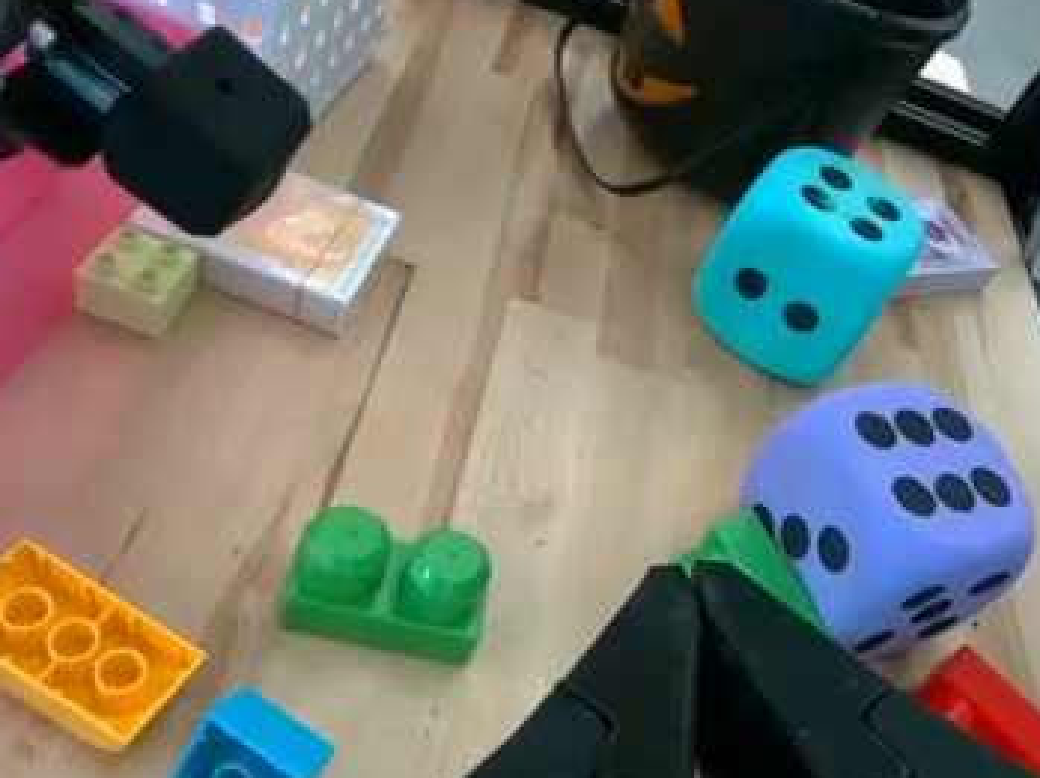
If a gradient fades the image to black at its bottom edge, which of the small red plastic brick at <964, 693> or the small yellow brick at <135, 278> would be dimmed more?

the small red plastic brick

If the small yellow brick at <135, 278> drifted to the left in the image, would it gain clearance from the small red plastic brick at <964, 693>?

yes

If the photo were rotated 180 degrees, which side of the small red plastic brick at <964, 693> would the small yellow brick at <135, 278> be on, left or right?

right

